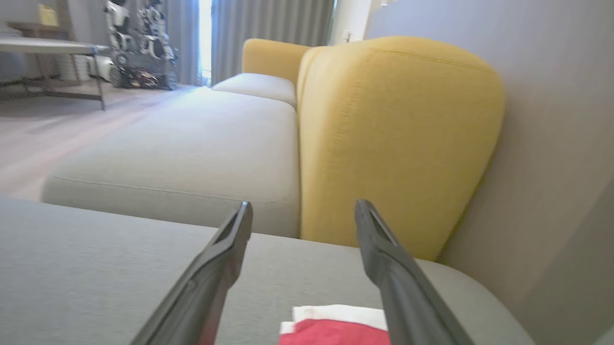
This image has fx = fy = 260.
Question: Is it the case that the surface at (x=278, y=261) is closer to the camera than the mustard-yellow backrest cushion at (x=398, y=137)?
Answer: yes

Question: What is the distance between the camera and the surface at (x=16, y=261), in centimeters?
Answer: about 25 centimeters

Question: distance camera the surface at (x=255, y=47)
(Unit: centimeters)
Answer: about 263 centimeters

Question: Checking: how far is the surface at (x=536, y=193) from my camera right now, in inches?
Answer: about 15 inches

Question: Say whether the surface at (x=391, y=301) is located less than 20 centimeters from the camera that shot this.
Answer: yes

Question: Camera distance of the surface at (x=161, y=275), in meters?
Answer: about 0.27 meters

